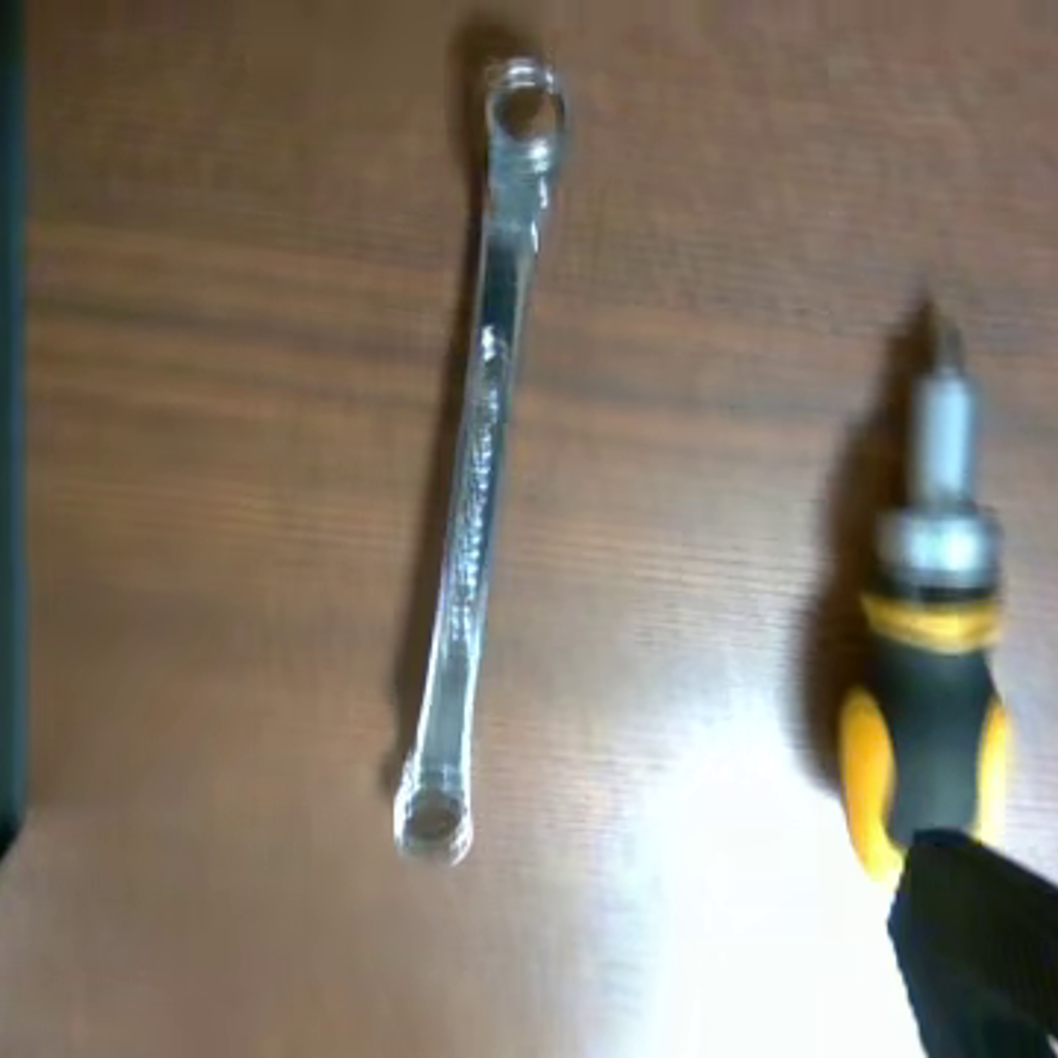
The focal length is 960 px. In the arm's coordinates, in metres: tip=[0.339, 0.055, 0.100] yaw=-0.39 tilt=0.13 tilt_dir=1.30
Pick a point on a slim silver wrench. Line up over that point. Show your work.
Slim silver wrench: at (477, 442)
Where the gripper would land: (443, 529)
Gap right in the picture ≈ 0.007 m
Gap up in the picture ≈ 0.019 m
Picture right, in the arm's axes = (cos(yaw), sin(yaw)) = (cos(-0.39), sin(-0.39)) = (0.925, -0.380)
Picture up, in the arm's axes = (-sin(yaw), cos(yaw)) = (0.380, 0.925)
Move = gap right · picture right + gap up · picture up = 0.007 · (0.925, -0.380) + 0.019 · (0.380, 0.925) = (0.014, 0.015) m
New position = tip + move = (0.339, 0.055) + (0.014, 0.015) = (0.353, 0.070) m
Length of the move = √(0.014² + 0.015²) = 0.021 m
Lined up to begin with (within 0.02 m)? 0.021 ≥ 0.02, so no
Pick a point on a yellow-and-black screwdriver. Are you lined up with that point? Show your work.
Yellow-and-black screwdriver: at (927, 692)
Where the gripper would land: (443, 529)
Gap right in the picture ≈ 0.095 m
Gap up in the picture ≈ -0.025 m
Picture right, in the arm's axes = (cos(yaw), sin(yaw)) = (cos(-0.39), sin(-0.39)) = (0.925, -0.380)
Picture up, in the arm's axes = (-sin(yaw), cos(yaw)) = (0.380, 0.925)
Move = gap right · picture right + gap up · picture up = 0.095 · (0.925, -0.380) + (-0.025) · (0.380, 0.925) = (0.078, -0.059) m
New position = tip + move = (0.339, 0.055) + (0.078, -0.059) = (0.417, -0.004) m
Length of the move = √(0.078² + (-0.059)²) = 0.098 m
Lined up (within 0.02 m)? 0.098 ≥ 0.02, so no
